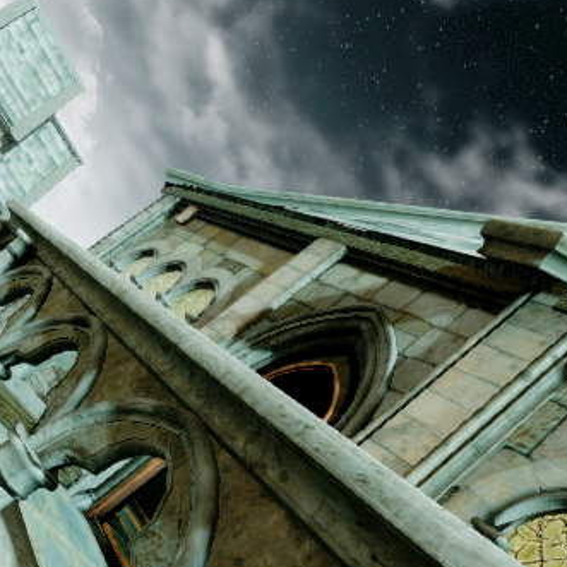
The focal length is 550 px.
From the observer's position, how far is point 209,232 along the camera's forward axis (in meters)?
8.53

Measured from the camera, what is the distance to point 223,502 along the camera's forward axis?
1.39m

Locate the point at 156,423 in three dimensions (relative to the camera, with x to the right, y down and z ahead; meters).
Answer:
(-0.42, 0.47, 1.73)

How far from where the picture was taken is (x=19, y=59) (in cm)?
3007

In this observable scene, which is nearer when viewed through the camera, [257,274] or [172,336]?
[172,336]

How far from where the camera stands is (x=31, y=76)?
30.7m

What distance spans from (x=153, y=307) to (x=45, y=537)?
220cm

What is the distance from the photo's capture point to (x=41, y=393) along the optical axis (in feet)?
20.7

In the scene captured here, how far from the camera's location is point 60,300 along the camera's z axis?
2813mm

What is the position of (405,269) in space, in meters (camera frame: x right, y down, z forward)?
(1.15, -0.09, 5.78)

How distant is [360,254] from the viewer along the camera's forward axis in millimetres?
6264

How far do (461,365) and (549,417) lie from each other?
68 cm

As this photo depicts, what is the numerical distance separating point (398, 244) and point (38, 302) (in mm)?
4071

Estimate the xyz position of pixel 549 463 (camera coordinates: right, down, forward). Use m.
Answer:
(1.67, 1.18, 3.73)

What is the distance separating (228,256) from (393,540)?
672 cm

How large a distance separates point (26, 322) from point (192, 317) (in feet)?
12.7

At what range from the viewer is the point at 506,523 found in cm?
353

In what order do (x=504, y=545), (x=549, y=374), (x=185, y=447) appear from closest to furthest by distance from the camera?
(x=185, y=447)
(x=504, y=545)
(x=549, y=374)

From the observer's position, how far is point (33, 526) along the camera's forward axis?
314 cm

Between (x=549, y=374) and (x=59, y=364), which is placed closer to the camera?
(x=549, y=374)

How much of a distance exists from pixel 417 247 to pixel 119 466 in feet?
12.1

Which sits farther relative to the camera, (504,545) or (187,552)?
(504,545)

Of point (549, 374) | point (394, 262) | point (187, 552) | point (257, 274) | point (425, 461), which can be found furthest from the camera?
point (257, 274)
